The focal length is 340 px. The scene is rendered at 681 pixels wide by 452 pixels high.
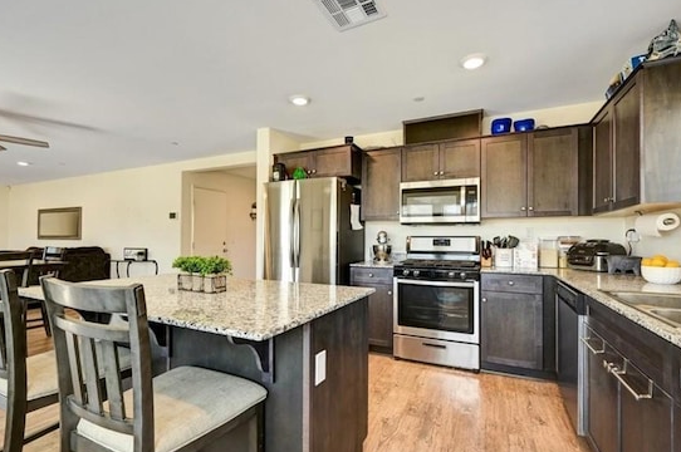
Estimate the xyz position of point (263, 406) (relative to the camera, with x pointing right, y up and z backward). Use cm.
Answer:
(-30, -70, -129)

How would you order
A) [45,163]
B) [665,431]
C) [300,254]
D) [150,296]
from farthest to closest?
1. [45,163]
2. [300,254]
3. [150,296]
4. [665,431]

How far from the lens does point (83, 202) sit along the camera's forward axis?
667cm

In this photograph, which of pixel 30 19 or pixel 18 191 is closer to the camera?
pixel 30 19

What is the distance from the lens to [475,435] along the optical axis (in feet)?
6.92

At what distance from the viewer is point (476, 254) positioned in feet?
11.6

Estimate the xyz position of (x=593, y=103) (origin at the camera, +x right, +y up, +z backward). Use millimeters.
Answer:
(2358, 1138, -3325)

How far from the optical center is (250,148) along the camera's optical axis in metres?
4.93

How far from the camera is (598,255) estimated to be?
2843mm

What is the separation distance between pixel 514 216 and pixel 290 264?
7.44ft

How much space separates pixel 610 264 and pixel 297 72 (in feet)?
9.30

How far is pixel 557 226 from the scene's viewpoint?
11.4 feet

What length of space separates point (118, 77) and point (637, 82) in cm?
354

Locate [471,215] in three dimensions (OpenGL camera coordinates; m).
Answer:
(1.29, 0.10, -3.43)

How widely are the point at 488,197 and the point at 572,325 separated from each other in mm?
1520

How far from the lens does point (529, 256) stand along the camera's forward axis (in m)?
3.29

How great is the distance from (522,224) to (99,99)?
4265mm

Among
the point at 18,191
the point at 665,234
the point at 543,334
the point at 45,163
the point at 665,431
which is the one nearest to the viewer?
the point at 665,431

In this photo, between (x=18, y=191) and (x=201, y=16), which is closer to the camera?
(x=201, y=16)

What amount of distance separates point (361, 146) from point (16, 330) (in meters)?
3.69

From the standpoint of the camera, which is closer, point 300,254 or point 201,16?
point 201,16

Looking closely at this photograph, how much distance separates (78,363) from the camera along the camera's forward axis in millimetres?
983

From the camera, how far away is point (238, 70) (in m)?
2.62
